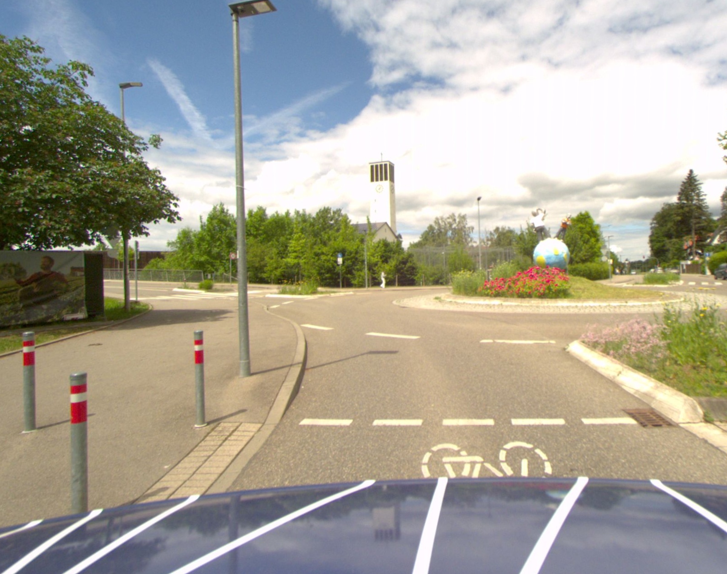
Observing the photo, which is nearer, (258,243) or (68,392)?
(68,392)

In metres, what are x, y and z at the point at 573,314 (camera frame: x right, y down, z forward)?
(7.02, 0.94, 12.73)

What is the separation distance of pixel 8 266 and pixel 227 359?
7.87m

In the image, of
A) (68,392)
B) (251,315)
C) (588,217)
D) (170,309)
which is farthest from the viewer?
(588,217)

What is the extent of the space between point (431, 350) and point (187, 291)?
29.6 m

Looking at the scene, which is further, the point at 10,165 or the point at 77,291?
the point at 77,291

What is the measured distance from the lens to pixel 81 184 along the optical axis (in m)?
13.2

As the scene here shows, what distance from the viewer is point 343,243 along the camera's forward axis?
40523mm

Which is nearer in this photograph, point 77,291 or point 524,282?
point 77,291

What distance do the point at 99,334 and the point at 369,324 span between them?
678 cm

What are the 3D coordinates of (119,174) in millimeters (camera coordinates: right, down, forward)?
(-6069, -2949, 12109)

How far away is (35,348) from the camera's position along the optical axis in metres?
10.0

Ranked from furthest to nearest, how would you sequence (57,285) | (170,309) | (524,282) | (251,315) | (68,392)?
(170,309) → (524,282) → (251,315) → (57,285) → (68,392)

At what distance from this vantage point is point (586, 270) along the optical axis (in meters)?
42.8

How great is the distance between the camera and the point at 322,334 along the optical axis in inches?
450

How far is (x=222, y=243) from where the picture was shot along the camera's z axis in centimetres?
4928

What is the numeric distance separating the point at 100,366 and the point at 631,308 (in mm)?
15524

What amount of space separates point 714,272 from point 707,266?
768 cm

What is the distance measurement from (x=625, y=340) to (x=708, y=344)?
1162 millimetres

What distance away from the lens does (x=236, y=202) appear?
592 centimetres

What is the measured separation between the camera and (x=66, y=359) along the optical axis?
29.1 feet

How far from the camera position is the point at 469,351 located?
802cm

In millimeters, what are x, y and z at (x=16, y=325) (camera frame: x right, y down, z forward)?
(-8474, 926, 12487)
